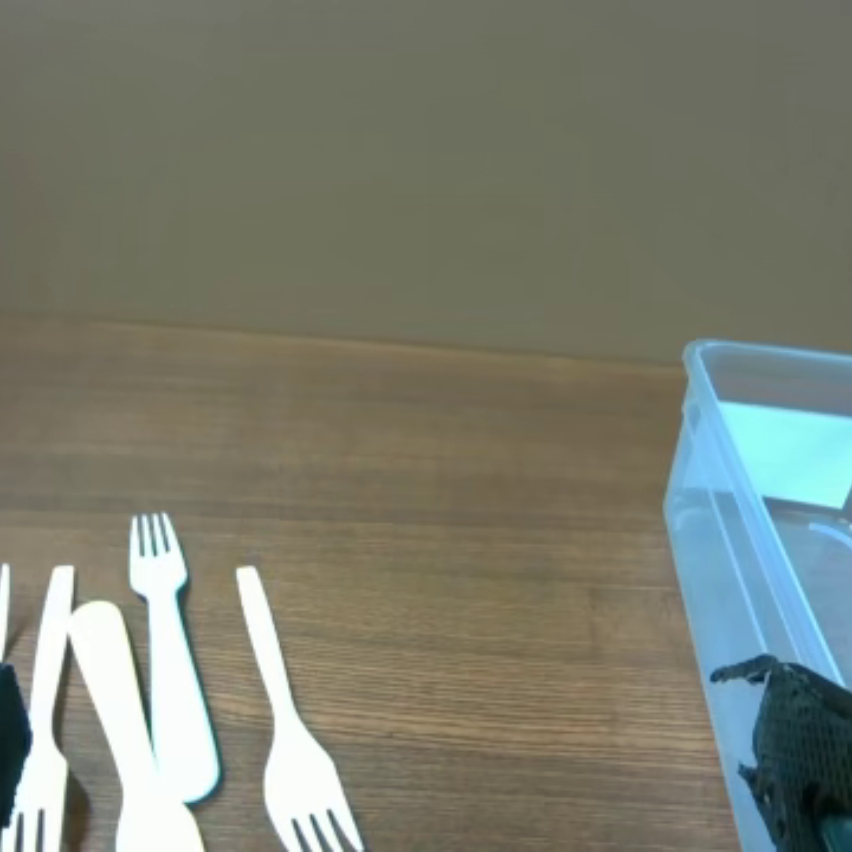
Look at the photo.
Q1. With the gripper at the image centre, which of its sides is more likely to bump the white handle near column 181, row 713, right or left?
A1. left

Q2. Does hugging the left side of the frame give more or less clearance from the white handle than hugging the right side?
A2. less

